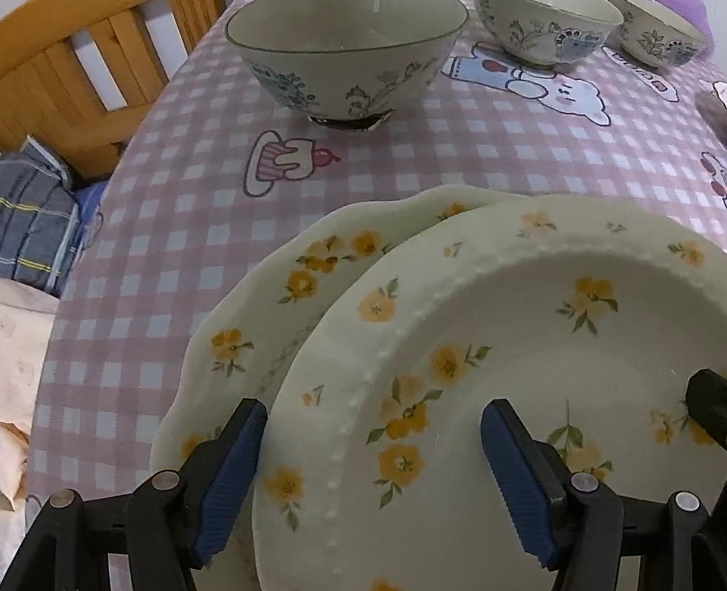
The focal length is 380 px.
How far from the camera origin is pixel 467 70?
9.50 inches

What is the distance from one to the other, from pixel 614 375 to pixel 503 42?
0.25 metres

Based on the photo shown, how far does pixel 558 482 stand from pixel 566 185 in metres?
0.17

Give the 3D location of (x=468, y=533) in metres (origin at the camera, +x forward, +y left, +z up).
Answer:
(0.104, -0.034, -0.077)

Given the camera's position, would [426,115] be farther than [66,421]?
Yes

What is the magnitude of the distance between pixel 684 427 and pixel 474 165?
0.17 metres

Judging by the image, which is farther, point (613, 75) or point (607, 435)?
point (613, 75)

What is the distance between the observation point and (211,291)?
0.17m

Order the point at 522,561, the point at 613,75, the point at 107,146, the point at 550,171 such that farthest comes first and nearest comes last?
the point at 107,146
the point at 613,75
the point at 550,171
the point at 522,561

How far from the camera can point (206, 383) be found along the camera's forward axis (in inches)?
4.53

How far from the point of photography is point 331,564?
0.277ft

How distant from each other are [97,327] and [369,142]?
0.580ft

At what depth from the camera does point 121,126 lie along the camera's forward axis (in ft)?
1.92

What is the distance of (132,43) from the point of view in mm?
430

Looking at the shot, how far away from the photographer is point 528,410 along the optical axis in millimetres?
120

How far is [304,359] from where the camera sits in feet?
0.36

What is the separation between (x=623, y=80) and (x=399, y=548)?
385 mm

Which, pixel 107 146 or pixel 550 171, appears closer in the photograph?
pixel 550 171

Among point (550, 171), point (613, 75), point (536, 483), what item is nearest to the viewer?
point (536, 483)

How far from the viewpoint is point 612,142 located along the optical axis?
0.675ft

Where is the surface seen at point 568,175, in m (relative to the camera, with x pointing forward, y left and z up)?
(0.191, -0.117, 0.070)

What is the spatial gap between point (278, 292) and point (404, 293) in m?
0.04

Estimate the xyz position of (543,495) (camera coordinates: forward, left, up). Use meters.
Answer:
(0.068, -0.039, -0.043)
